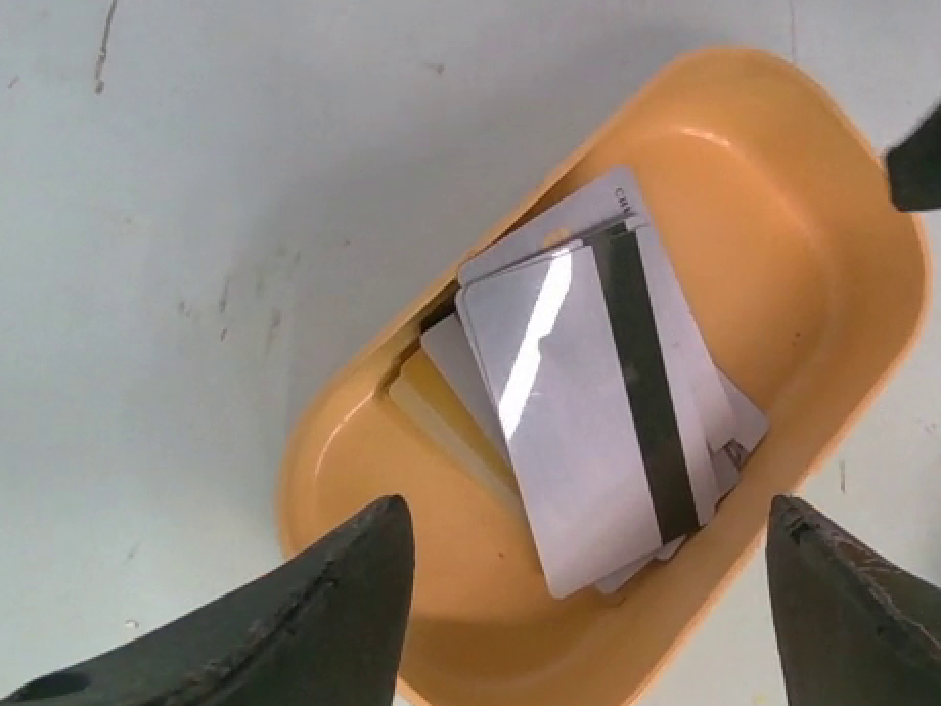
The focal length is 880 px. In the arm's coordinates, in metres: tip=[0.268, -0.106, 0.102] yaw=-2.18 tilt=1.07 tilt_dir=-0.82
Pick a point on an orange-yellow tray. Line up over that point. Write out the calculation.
Orange-yellow tray: at (800, 260)
Going straight down, the gripper lands at: (471, 529)
Gap right in the picture ≈ 0.103 m
Gap up in the picture ≈ 0.084 m
Picture right, in the arm's axes = (cos(yaw), sin(yaw)) = (cos(-2.18), sin(-2.18)) = (-0.572, -0.820)
Picture up, in the arm's axes = (-sin(yaw), cos(yaw)) = (0.820, -0.572)
Move = gap right · picture right + gap up · picture up = 0.103 · (-0.572, -0.820) + 0.084 · (0.820, -0.572) = (0.010, -0.133) m
Target = tip + move = (0.268, -0.106) + (0.010, -0.133) = (0.278, -0.239) m
Distance to move = √(0.010² + (-0.133)²) = 0.133 m
Lined up already (within 0.02 m)? 0.133 ≥ 0.02, so no
